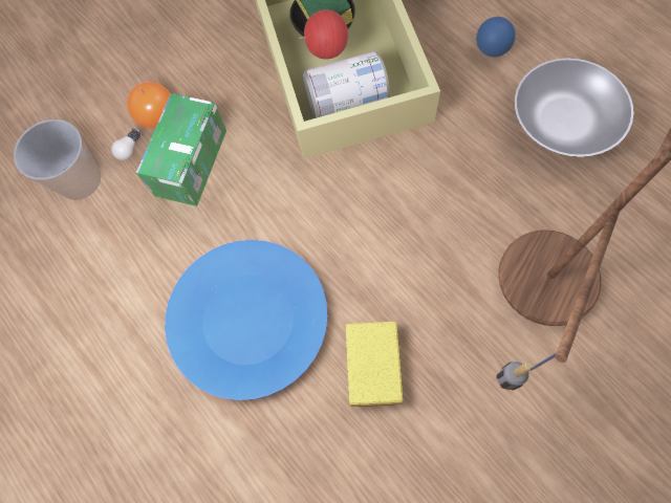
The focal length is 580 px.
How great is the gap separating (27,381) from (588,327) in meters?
0.72

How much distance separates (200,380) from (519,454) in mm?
395

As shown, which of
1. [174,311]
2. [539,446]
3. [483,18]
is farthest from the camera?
[483,18]

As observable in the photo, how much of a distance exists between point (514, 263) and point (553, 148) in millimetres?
182

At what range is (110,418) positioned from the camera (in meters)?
0.72

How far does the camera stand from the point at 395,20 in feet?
2.79

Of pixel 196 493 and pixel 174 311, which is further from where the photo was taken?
pixel 174 311

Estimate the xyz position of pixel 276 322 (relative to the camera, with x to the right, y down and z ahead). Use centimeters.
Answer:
(-7.7, 9.2, 75.1)

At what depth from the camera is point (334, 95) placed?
79.4 centimetres

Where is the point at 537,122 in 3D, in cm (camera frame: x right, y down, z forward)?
(29.2, -18.7, 83.3)

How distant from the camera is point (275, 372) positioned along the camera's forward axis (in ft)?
2.36

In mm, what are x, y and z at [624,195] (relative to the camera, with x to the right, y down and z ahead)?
(260, -50, 518)

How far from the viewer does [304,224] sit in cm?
80.1

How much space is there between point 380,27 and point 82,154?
0.49 metres

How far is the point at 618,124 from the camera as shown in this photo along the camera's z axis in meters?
0.81

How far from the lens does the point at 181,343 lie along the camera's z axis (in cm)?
73.7

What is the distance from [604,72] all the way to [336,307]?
0.51 meters

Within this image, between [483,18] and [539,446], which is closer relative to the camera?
[539,446]

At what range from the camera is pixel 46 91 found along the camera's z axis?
0.90 m

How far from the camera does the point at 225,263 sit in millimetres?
774

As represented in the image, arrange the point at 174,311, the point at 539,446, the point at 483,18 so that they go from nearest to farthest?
the point at 539,446 < the point at 174,311 < the point at 483,18

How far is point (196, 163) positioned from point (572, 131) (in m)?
0.53

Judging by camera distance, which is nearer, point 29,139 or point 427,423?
point 427,423
